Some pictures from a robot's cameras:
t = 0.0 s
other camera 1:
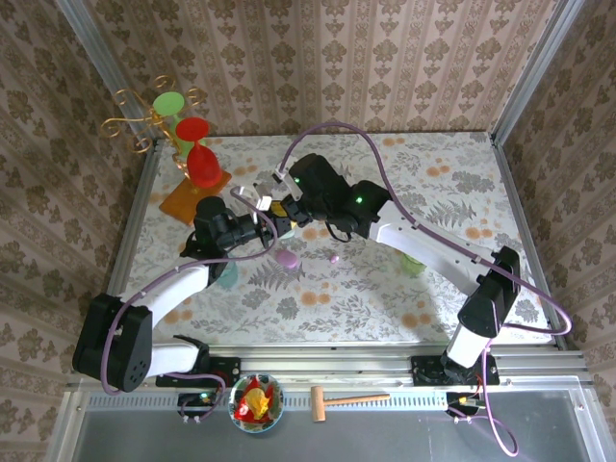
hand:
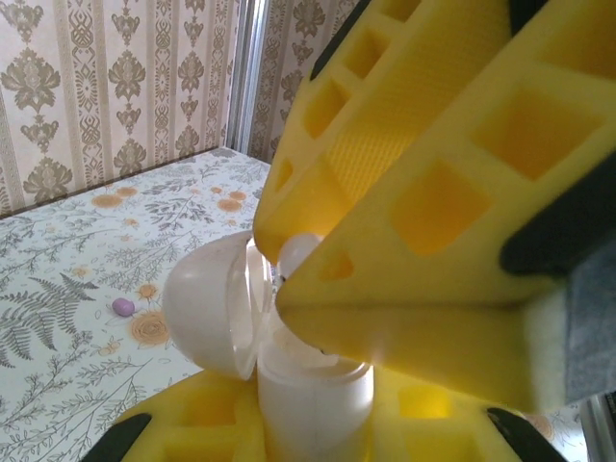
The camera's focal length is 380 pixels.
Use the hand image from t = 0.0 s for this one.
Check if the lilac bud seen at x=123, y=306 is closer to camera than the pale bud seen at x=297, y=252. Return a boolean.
false

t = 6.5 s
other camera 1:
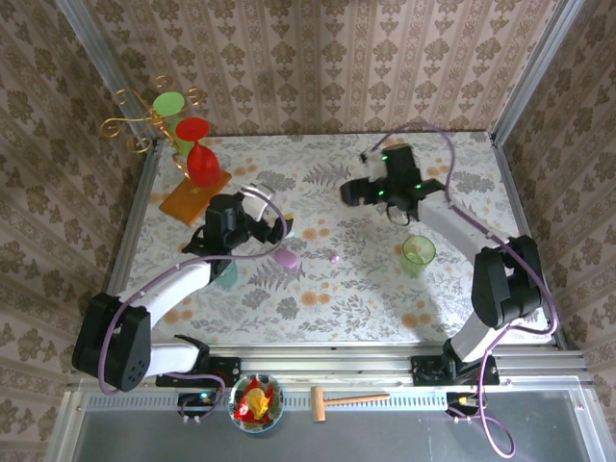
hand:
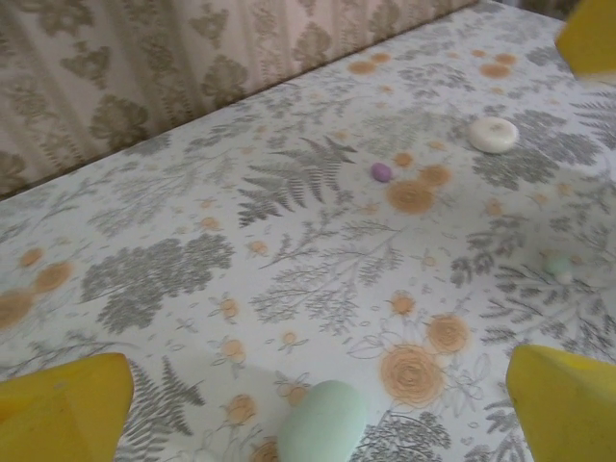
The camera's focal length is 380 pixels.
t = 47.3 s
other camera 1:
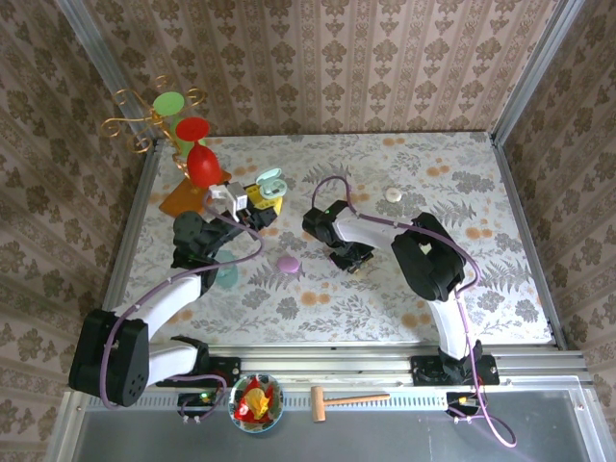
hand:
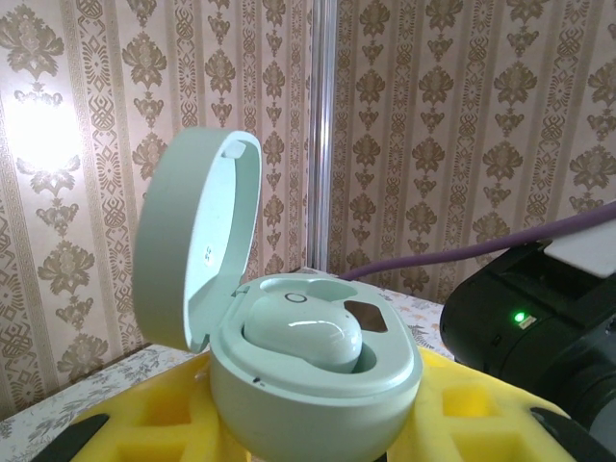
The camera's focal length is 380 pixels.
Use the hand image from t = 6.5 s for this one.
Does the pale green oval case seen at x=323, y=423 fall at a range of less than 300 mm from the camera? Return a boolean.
true

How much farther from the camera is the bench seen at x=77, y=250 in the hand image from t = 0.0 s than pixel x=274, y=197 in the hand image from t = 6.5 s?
73 mm

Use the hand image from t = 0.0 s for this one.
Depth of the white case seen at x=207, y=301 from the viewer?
~61 mm

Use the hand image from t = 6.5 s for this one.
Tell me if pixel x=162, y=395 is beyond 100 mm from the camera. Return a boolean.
true

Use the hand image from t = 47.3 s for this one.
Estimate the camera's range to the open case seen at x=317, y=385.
~54 mm

